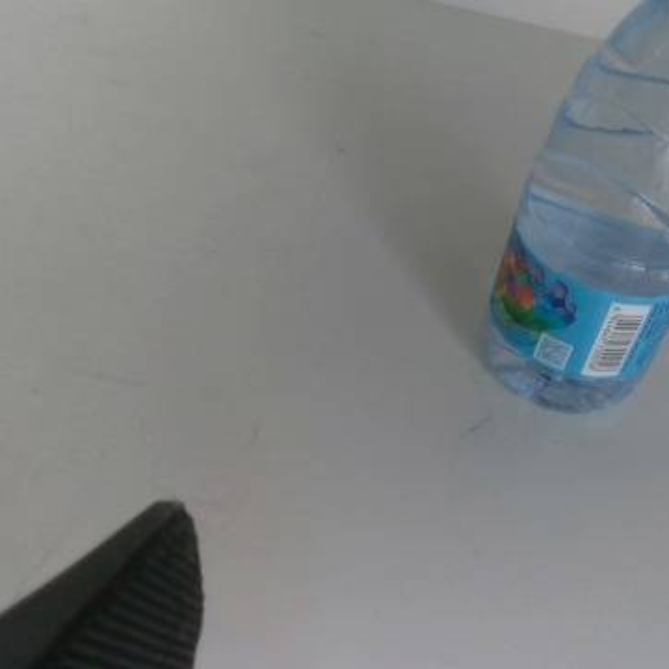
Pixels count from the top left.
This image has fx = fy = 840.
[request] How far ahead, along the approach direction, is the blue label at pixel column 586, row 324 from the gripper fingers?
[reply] 6.2 inches
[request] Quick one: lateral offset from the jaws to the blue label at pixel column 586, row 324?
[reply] 1.9 inches right
